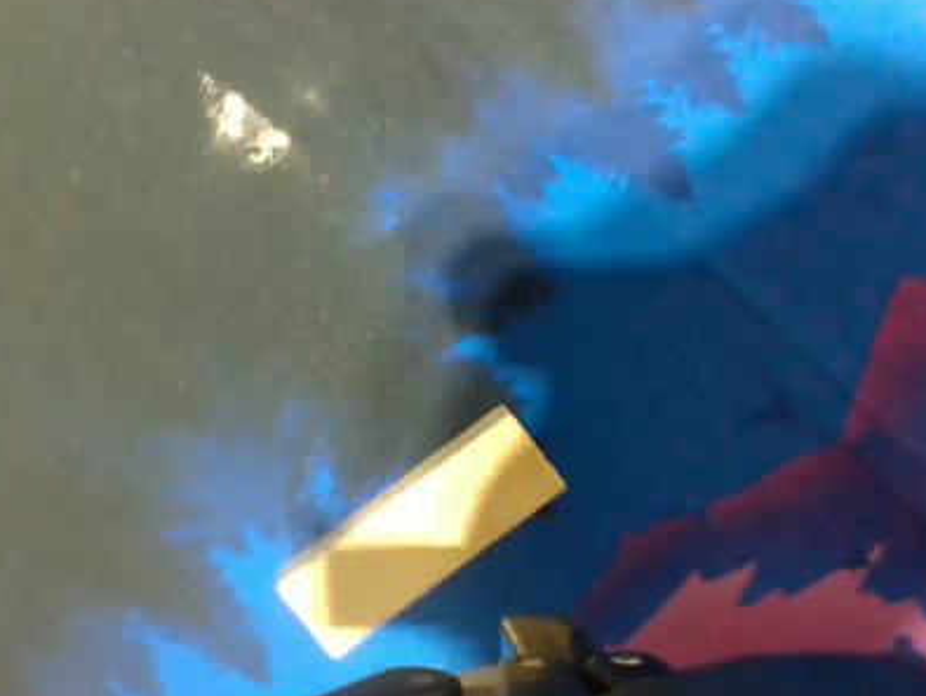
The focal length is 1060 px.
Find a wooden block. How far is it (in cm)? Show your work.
Location: (485, 483)
Edge pixels: (301, 619), (535, 445)
Apparent span = √((535 − 301)² + (619 − 445)²) = 292 px
Actual span ≈ 7.9 cm
Distance from the camera = focal length × actual span / apparent span = 1060 × 7.9 / 292 = 28.7 cm
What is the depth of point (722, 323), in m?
0.28
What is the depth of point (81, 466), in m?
0.28
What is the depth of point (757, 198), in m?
0.27
